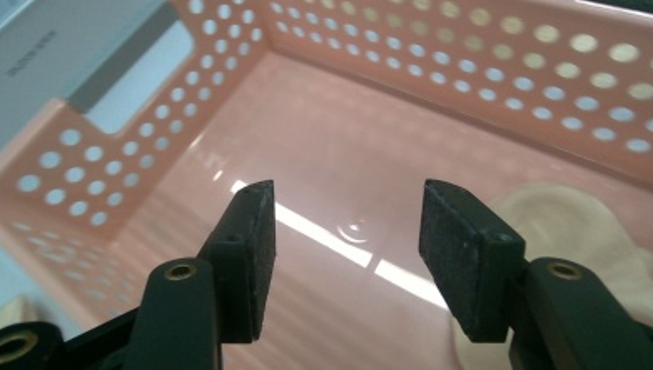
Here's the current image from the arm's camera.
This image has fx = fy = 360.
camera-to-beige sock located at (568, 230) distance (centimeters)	18.3
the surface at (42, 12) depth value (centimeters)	24.6
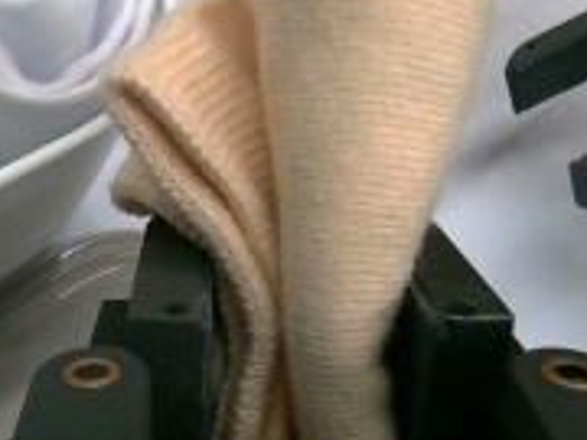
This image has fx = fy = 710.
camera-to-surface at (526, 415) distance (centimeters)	7.0
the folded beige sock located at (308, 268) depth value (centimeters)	8.3
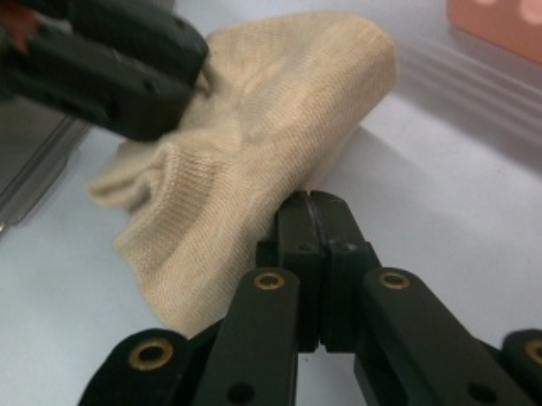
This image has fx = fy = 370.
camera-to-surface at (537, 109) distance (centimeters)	10.9
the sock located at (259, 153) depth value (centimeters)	8.3
